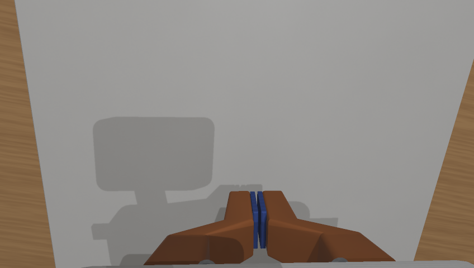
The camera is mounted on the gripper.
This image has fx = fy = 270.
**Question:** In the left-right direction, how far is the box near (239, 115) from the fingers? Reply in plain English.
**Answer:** Best guess: 0.3 in left.

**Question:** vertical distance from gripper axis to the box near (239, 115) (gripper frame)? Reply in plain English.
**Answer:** 1.5 in up in the tool frame.

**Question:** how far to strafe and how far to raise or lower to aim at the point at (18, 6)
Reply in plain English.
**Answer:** The offset is 4.0 in left and 3.4 in up.

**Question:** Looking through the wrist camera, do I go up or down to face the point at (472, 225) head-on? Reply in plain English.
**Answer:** Looks like down.

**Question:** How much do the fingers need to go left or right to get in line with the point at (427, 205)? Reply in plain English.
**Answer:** Around 4.1 in right.

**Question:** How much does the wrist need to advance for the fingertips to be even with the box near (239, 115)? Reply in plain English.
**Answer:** Approx. 0.9 in.

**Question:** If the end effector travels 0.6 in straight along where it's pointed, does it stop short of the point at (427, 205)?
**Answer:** Yep

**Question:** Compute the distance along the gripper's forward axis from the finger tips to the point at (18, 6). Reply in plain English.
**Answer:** The point at (18, 6): 0.7 in.

